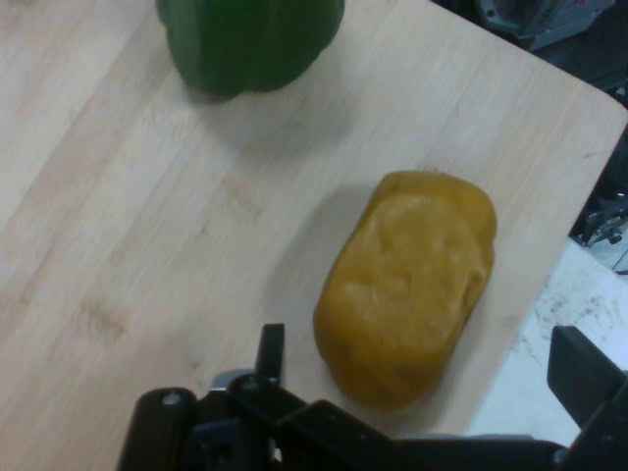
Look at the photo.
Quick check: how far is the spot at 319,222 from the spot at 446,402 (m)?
0.092 metres
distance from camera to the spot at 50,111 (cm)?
26.8 centimetres
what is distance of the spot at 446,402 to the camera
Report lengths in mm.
245 millimetres
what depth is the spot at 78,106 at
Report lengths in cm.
26.9 centimetres
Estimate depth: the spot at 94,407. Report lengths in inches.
9.7 inches
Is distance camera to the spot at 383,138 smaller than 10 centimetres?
nope
